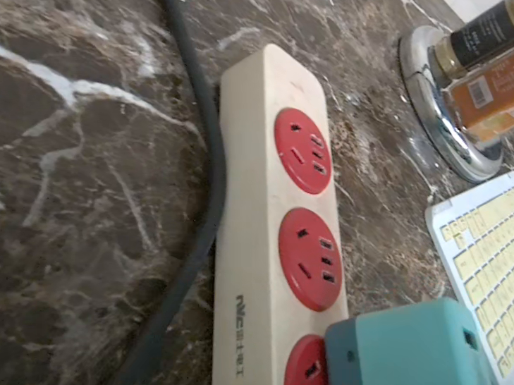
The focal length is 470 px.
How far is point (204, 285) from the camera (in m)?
0.178
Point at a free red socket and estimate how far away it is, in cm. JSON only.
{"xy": [304, 150], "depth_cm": 20.2}
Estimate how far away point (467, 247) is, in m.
0.351
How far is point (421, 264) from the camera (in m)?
0.302
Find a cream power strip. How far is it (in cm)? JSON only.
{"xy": [280, 264], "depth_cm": 16.3}
